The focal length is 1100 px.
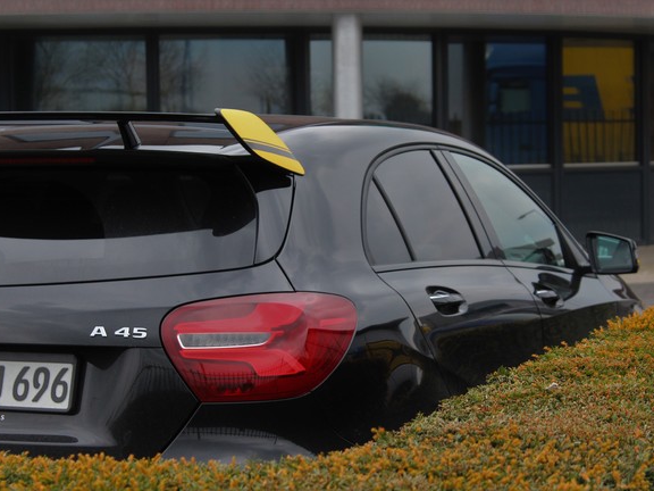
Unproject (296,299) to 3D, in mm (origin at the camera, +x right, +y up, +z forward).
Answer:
(-77, -138, 2807)

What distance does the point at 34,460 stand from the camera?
2.61 meters

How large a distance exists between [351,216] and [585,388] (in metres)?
0.94

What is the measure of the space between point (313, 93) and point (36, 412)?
1372cm

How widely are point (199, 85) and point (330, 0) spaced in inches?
105

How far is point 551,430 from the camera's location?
2846 millimetres

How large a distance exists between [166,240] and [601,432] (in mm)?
1237

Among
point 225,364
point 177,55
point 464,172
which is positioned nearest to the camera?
point 225,364

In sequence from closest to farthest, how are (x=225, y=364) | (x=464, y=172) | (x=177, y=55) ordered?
(x=225, y=364) < (x=464, y=172) < (x=177, y=55)

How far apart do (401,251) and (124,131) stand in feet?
3.12

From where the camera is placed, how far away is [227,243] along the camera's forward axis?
113 inches

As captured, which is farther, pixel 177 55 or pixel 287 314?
pixel 177 55

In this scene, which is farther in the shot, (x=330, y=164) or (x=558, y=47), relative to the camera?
(x=558, y=47)

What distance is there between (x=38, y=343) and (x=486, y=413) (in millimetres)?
1274

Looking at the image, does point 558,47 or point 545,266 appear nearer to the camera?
point 545,266

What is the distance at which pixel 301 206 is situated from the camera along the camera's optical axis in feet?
9.75

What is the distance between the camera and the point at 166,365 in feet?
8.98

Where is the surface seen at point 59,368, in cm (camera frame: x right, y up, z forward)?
(-68, -31, 281)

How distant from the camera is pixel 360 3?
14.3 meters

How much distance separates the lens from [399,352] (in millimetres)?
3064

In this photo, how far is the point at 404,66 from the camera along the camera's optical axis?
651 inches

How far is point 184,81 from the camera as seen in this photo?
15928 mm

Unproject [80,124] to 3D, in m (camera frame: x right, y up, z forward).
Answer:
(-0.71, 0.35, 3.15)
